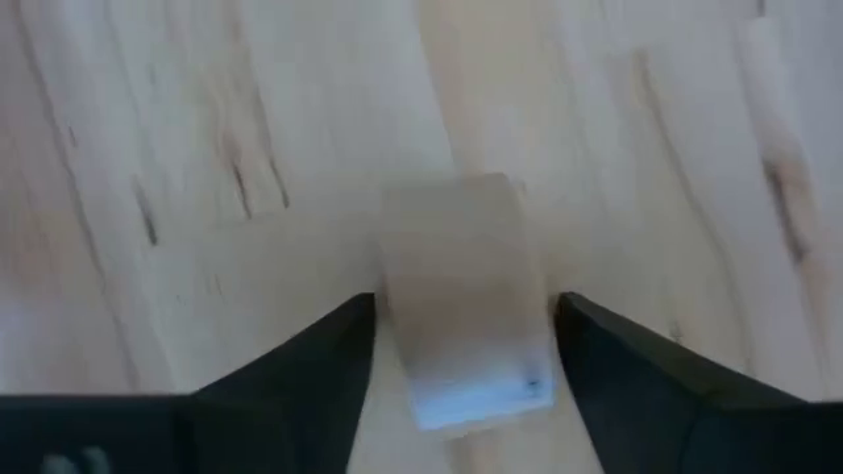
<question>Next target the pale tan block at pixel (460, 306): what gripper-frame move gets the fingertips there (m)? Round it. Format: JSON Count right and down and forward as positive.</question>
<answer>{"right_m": 0.00, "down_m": -0.01, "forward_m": -0.01}</answer>
